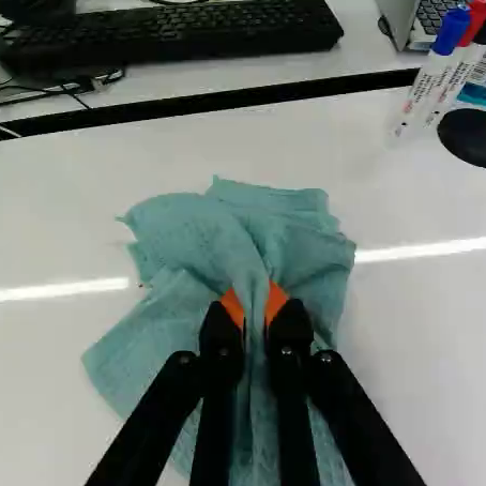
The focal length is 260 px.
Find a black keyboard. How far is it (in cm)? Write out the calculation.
Position in the image: (87, 44)
Edges: (6, 52), (335, 17)
Size in the image = √((335 - 6)² + (52 - 17)²) = 331 px
Real size ≈ 42.9 cm
Depth = focal length · real size / size in the image = 260 · 42.9 / 331 = 33.7 cm
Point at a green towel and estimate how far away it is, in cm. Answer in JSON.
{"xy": [239, 234], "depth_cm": 17.7}
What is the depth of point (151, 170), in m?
0.270
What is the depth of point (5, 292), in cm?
21.9
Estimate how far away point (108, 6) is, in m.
0.420
